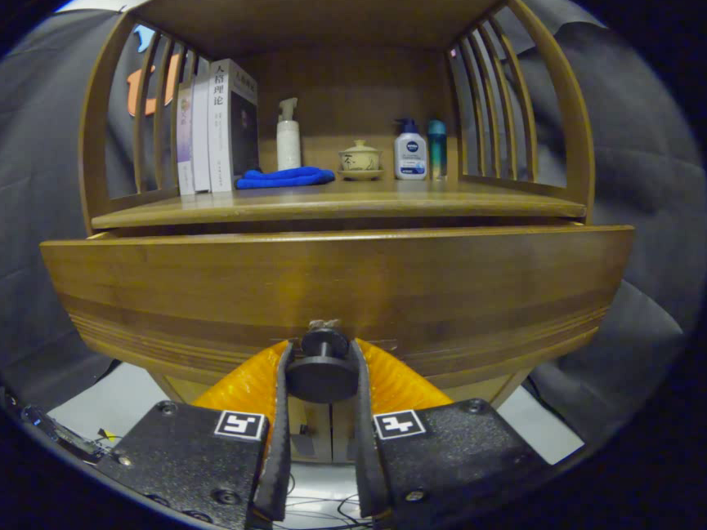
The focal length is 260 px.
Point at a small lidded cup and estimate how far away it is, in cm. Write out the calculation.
Location: (360, 158)
Opposite edges: (339, 160), (380, 160)
Span in the image = 380 − 339 = 41 px
Real span ≈ 7.3 cm
Distance = focal length × real span / span in the image = 260 × 7.3 / 41 = 46.3 cm
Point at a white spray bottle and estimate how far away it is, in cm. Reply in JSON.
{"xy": [288, 136], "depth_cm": 46.7}
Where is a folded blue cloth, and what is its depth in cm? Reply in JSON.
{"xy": [285, 178], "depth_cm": 38.9}
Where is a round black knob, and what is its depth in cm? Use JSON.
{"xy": [321, 367], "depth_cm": 11.2}
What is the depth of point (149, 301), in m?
0.172
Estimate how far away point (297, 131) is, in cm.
47.8
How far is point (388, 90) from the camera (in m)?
0.493
